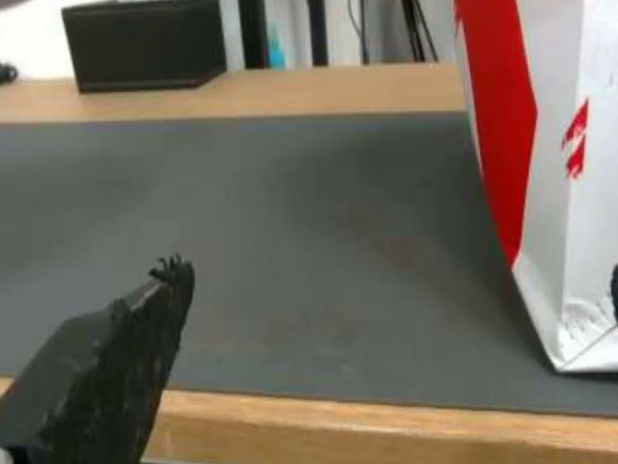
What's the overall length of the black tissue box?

22.9 cm

